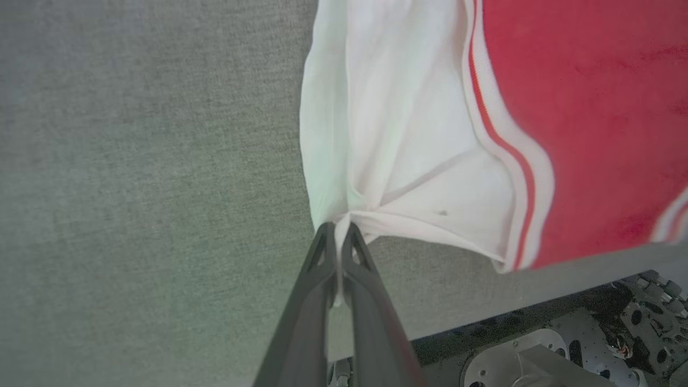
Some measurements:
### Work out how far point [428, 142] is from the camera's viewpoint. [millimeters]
about 139 millimeters

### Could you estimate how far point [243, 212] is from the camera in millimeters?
about 135 millimeters

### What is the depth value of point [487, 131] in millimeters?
about 140 millimeters

